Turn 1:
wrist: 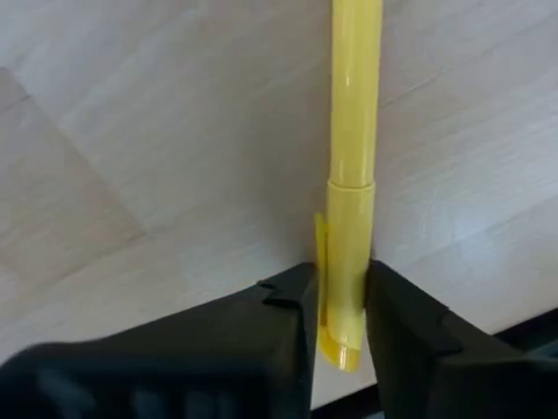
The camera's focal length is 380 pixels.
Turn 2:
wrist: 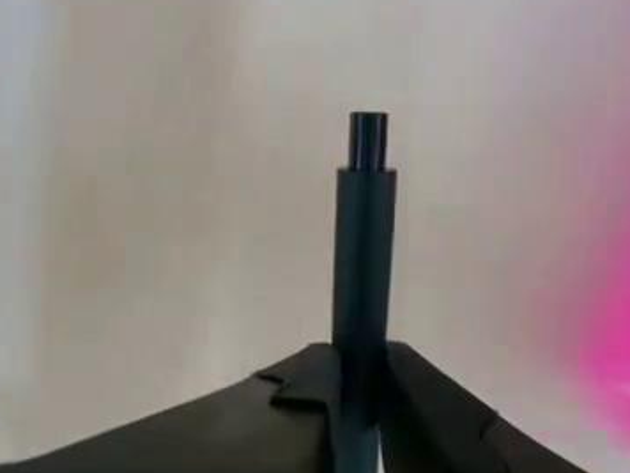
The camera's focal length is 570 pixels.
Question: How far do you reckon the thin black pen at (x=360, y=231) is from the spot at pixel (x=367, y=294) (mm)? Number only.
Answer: 10

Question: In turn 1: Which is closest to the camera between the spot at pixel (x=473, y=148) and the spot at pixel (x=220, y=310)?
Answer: spot at pixel (x=220, y=310)

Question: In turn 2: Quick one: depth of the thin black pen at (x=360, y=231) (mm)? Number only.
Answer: 91

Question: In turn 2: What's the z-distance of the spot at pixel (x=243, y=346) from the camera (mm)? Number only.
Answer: 161

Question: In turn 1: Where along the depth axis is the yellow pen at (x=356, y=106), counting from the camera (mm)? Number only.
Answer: 86

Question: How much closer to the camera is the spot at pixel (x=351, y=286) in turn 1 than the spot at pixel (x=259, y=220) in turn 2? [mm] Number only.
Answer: 59

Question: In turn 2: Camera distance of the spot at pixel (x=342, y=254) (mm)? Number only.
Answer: 93

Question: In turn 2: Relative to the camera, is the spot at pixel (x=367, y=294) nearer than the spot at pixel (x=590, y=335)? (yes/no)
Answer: Yes.

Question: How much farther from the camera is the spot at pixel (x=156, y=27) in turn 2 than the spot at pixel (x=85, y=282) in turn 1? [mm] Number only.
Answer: 37

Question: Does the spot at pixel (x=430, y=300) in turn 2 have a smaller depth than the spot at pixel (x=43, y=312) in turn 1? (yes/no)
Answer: No.

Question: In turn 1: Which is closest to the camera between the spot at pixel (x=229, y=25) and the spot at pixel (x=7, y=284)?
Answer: spot at pixel (x=229, y=25)

